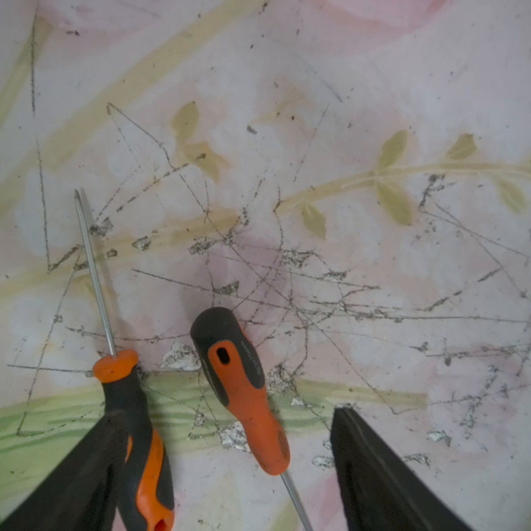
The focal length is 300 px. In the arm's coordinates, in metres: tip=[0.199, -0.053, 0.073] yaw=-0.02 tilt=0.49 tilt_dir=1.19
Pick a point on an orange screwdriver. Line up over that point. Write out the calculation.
Orange screwdriver: at (240, 390)
Going straight down, the gripper lands at: (214, 380)
Error right in the image: about 0.011 m
Error up in the image: about -0.005 m
Image right, in the arm's axes = (cos(yaw), sin(yaw)) = (cos(-0.02), sin(-0.02)) = (1.000, -0.020)
Image up, in the arm's axes = (-sin(yaw), cos(yaw)) = (0.020, 1.000)
Move = error right * image right + error up * image up = 0.011 * (1.000, -0.020) + (-0.005) * (0.020, 1.000) = (0.011, -0.005) m
Target = tip + move = (0.199, -0.053) + (0.011, -0.005) = (0.210, -0.058) m
Length of the move = sqrt(0.011^2 + (-0.005)^2) = 0.012 m
Lined up to begin with (within 0.02 m)? 0.012 < 0.02, so yes
